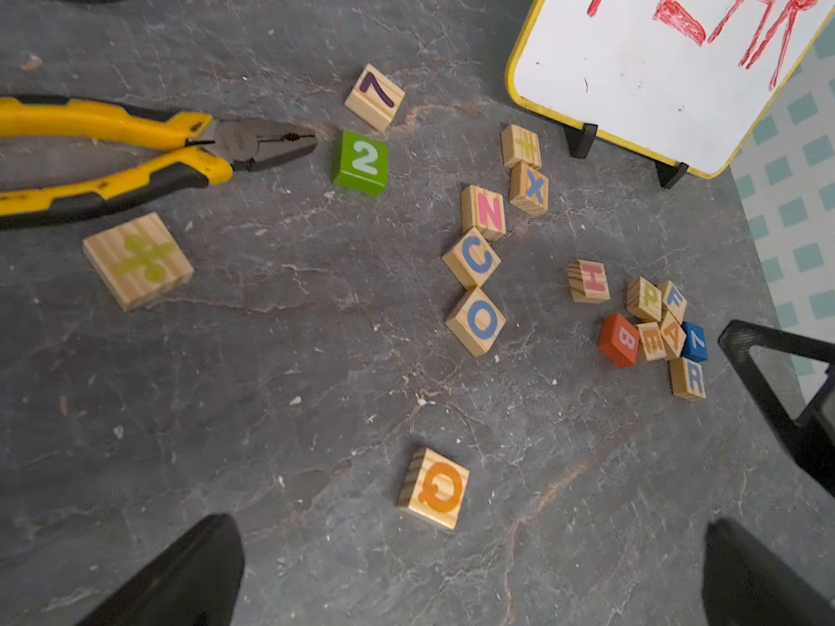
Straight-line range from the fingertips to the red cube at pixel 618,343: 0.304 m.
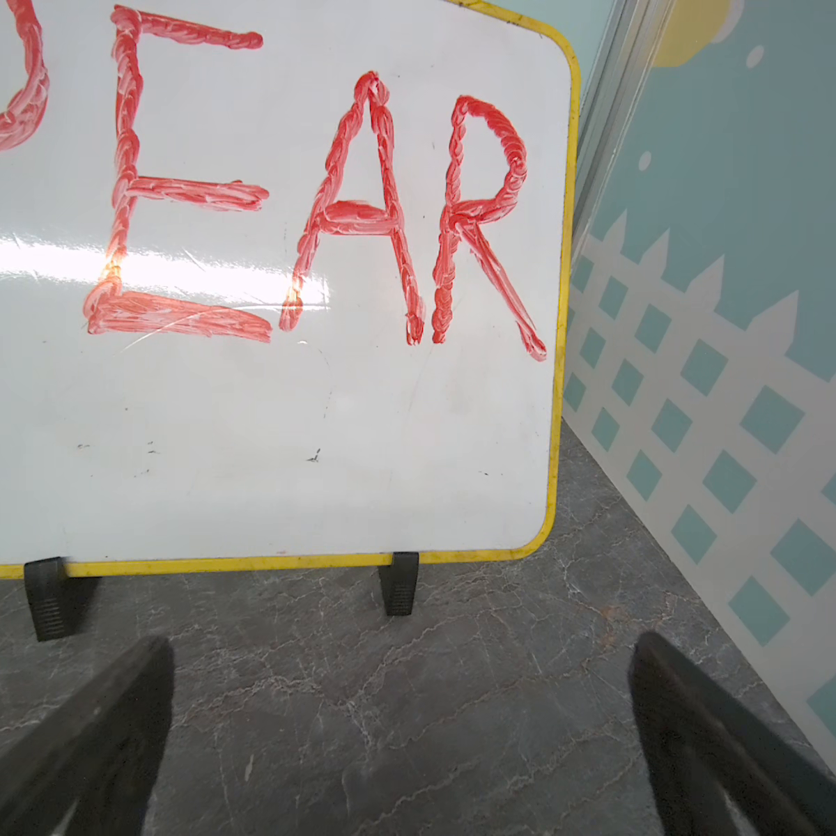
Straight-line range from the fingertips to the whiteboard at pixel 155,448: 0.164 m.
